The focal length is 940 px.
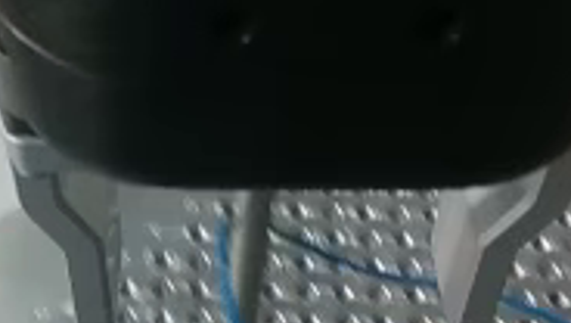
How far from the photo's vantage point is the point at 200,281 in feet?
1.201

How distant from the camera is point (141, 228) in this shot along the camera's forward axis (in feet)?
1.253

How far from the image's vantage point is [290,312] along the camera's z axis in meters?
0.360

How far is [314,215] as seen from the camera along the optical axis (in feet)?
1.301

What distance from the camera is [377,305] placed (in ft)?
1.204

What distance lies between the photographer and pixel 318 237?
38.8cm

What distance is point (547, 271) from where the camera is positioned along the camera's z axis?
394mm

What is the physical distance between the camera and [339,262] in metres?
0.381
